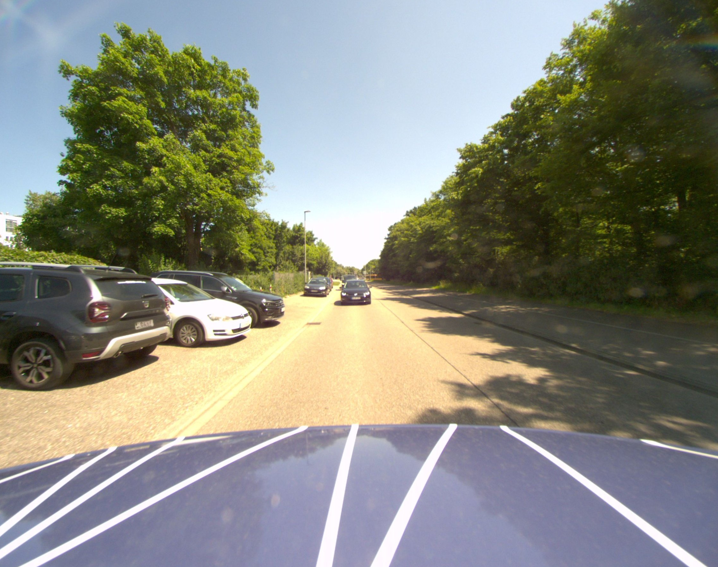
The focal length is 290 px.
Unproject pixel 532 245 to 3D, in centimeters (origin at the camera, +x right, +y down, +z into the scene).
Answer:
(1187, -260, 1989)

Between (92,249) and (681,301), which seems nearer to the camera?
(681,301)

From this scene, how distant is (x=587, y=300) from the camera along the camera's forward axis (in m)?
12.5

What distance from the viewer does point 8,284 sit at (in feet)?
12.9

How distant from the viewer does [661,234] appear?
10.8m

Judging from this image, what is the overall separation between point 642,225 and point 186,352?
17.6 meters

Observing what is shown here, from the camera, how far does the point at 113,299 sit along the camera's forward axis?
471 centimetres

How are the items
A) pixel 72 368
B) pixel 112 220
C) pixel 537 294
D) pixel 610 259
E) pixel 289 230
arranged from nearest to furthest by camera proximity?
1. pixel 72 368
2. pixel 610 259
3. pixel 112 220
4. pixel 537 294
5. pixel 289 230

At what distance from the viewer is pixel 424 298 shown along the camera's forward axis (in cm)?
2083

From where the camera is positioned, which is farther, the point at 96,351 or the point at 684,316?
the point at 684,316

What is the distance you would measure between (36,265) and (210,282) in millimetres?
4554

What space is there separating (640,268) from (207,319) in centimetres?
1541

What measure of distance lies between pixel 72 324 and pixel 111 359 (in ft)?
2.15

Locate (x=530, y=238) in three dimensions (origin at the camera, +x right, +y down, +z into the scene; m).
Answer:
(11.88, -3.13, 20.19)

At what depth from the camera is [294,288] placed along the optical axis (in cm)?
2432

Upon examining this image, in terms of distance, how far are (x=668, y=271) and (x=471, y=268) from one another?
55.5 feet

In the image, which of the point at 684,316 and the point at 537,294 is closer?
the point at 684,316

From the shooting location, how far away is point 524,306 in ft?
44.9

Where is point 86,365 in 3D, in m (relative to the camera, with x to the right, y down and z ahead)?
(-3.58, 1.07, 3.79)

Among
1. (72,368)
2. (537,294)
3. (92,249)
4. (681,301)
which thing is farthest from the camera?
(92,249)

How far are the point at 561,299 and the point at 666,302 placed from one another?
12.8ft

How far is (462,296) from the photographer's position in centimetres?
2055

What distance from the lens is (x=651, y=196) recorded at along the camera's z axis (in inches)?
405
